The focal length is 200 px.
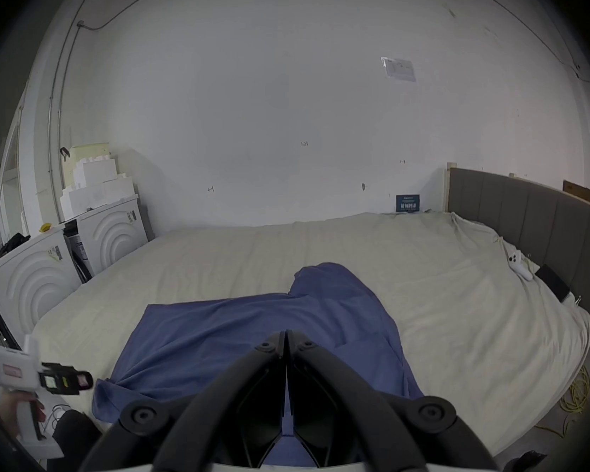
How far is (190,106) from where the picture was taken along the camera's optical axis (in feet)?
3.481

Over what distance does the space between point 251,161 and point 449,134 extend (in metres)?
1.355

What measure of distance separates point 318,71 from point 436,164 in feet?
3.154

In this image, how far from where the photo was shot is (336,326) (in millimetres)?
389

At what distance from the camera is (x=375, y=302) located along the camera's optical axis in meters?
0.450

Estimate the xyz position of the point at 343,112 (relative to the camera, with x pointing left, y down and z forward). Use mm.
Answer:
(-293, -743, 1050)

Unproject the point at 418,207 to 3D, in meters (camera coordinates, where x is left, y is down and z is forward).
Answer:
(-0.833, -0.201, 1.191)

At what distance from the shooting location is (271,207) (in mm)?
1273

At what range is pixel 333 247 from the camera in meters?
0.777

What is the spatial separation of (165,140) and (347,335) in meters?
1.578

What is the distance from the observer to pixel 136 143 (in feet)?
3.790

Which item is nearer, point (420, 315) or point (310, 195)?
point (420, 315)

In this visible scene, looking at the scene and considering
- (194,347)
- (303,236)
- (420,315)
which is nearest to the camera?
(194,347)

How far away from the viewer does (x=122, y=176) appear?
1.092 metres

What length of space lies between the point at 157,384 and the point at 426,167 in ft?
5.244

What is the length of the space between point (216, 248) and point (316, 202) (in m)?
0.662

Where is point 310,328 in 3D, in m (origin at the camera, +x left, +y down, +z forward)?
(-0.034, 0.195, 0.395)

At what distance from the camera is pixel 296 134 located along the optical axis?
111.7cm

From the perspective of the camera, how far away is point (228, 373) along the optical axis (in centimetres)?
6.1

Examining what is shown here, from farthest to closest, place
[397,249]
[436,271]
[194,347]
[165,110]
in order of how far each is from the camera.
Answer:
[165,110], [397,249], [436,271], [194,347]

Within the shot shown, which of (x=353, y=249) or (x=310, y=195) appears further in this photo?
(x=310, y=195)

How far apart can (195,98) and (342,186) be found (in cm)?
114.9

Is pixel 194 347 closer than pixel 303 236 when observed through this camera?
Yes
